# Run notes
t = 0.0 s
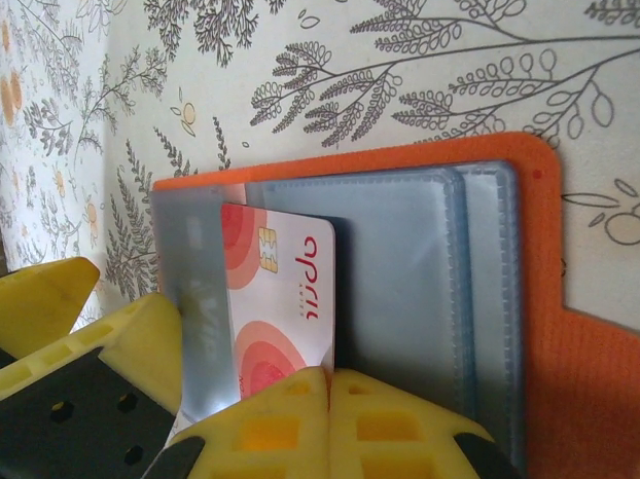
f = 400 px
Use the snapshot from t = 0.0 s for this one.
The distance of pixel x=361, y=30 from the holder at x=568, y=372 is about 0.078 m.
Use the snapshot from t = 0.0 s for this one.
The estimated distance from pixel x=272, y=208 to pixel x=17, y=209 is 0.381 m.
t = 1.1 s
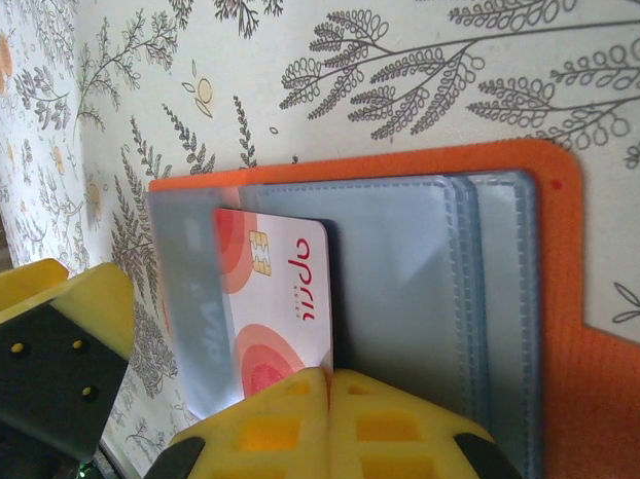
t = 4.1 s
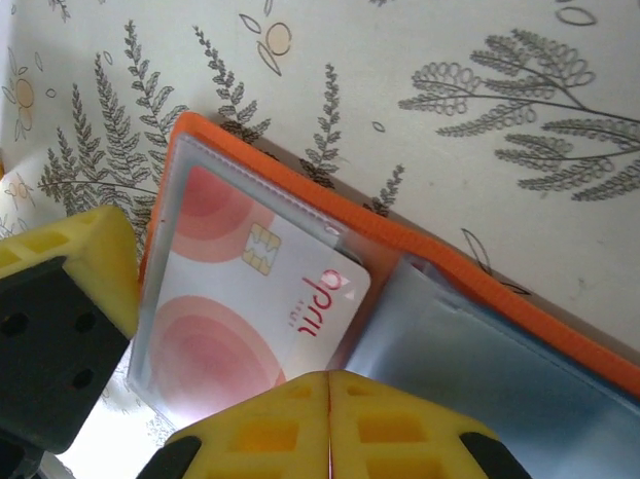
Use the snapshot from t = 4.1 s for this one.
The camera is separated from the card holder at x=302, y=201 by 0.095 m.
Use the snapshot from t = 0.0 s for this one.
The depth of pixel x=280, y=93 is 0.106 m.
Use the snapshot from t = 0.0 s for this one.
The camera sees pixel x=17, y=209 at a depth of 0.373 m.
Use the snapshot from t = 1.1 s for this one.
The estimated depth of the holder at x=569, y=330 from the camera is 0.065 m.
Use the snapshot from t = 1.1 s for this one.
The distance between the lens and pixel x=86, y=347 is 0.142 m.
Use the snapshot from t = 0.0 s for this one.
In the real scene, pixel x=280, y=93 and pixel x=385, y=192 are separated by 0.046 m, point to point.
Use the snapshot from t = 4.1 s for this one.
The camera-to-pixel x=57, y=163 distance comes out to 0.159 m.
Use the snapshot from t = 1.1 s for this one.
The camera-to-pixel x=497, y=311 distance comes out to 0.070 m.
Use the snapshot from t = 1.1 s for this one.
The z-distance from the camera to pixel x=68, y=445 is 0.134 m.
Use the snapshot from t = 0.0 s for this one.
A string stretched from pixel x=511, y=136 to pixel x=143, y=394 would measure 0.124 m.
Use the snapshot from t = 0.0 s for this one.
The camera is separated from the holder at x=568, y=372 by 0.067 m.
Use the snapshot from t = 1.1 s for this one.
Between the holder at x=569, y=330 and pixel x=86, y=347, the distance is 0.147 m.
